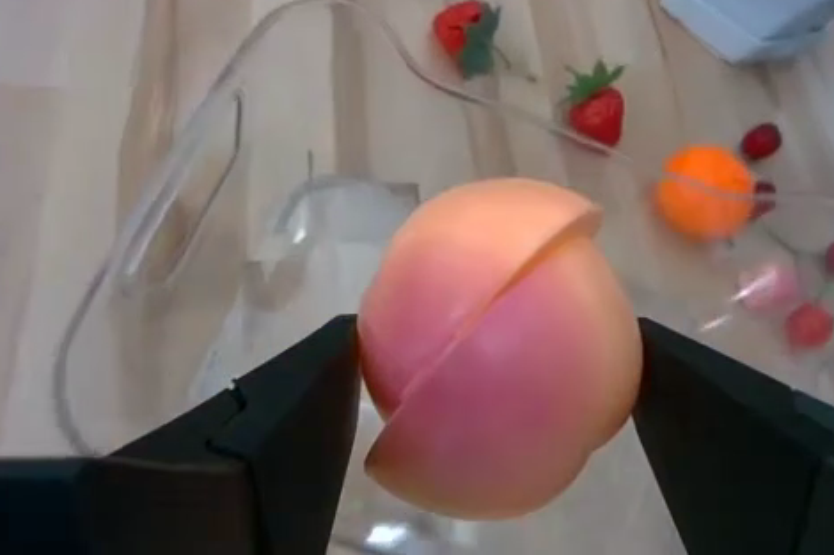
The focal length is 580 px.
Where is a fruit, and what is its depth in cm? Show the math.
Pixel: (705, 203)
Edges: (655, 192), (751, 192)
Size in pixels = 751 − 655 = 96 px
Real size ≈ 5.0 cm
Depth = focal length × real size ÷ size in pixels = 580 × 5.0 ÷ 96 = 30.2 cm
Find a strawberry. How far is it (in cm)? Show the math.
Pixel: (595, 100)
Edges: (595, 66), (595, 139)
Size in pixels = 139 − 66 = 73 px
Real size ≈ 4.1 cm
Depth = focal length × real size ÷ size in pixels = 580 × 4.1 ÷ 73 = 32.6 cm
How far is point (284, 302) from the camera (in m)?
0.267
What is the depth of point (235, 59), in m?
0.313
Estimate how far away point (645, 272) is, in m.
0.318
